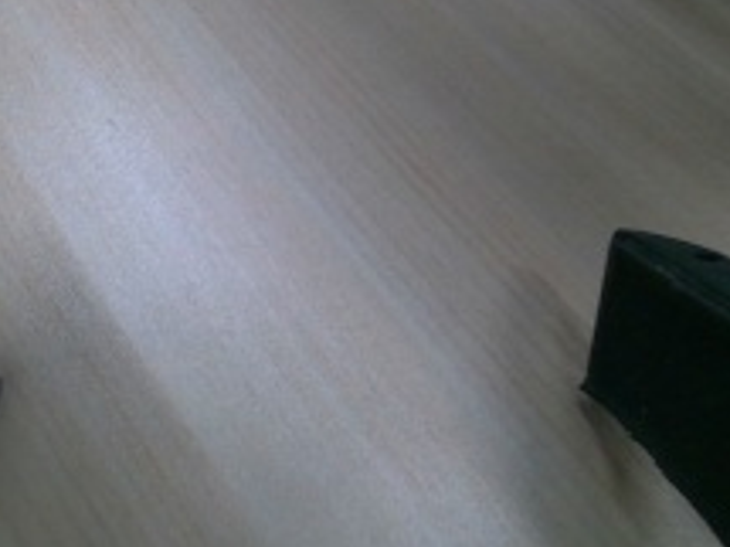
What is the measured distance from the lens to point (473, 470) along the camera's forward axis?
0.101 m

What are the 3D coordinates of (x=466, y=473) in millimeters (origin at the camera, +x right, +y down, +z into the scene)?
(12, 26, 100)

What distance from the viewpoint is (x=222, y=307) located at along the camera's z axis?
10.4 centimetres

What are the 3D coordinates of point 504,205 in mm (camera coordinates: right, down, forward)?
(21, -11, 119)

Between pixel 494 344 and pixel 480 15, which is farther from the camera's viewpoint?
pixel 480 15

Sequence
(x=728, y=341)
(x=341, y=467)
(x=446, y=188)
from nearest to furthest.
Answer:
(x=728, y=341)
(x=341, y=467)
(x=446, y=188)

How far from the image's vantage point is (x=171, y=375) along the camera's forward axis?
0.324ft

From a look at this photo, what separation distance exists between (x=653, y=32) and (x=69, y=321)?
0.366 ft

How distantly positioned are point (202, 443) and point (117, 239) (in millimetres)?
33

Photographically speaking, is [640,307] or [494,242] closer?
[640,307]

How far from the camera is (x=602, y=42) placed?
0.137 meters

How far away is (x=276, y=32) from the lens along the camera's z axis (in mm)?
128

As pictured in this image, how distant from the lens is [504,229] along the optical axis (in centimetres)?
11.7

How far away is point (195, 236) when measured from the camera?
0.355ft

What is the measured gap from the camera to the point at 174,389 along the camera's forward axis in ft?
0.322

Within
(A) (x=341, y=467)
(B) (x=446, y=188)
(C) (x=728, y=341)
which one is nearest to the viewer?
(C) (x=728, y=341)

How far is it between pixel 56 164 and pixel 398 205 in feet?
0.178

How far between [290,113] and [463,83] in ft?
0.099

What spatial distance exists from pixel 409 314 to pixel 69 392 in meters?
0.049

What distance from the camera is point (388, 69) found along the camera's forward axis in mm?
127

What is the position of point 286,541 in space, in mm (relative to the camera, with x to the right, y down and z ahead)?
(-10, 33, 93)

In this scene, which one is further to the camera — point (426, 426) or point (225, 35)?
point (225, 35)

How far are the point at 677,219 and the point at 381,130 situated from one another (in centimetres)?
4.7
